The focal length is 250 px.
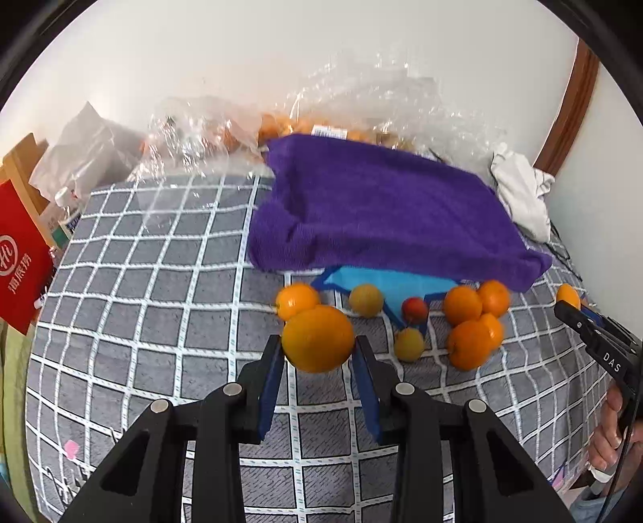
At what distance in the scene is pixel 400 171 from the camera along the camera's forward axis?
0.343 metres

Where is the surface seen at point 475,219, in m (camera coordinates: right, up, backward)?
(0.239, 0.092, -0.311)

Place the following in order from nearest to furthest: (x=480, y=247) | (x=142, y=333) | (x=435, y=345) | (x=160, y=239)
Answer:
(x=142, y=333) < (x=435, y=345) < (x=160, y=239) < (x=480, y=247)

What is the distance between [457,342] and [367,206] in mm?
182

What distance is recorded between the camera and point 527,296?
0.802 ft

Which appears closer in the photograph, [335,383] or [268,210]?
[335,383]

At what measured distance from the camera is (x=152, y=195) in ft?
0.802

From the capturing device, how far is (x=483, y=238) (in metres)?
0.286

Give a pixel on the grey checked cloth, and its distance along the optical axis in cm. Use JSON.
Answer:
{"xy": [160, 282], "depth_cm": 19.0}

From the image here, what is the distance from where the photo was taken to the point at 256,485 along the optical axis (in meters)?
0.115

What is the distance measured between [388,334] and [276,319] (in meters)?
0.091

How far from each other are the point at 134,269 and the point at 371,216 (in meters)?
0.259

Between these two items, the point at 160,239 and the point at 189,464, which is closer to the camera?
the point at 189,464

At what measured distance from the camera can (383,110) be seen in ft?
1.195

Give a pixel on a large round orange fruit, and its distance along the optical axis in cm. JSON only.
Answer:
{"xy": [318, 337], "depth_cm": 10.0}

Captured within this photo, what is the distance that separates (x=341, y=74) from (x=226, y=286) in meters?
0.390

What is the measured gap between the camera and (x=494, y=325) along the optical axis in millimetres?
184

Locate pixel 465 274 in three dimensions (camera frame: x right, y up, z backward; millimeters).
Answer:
(160, 6, -234)

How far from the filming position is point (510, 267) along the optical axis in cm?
22.9
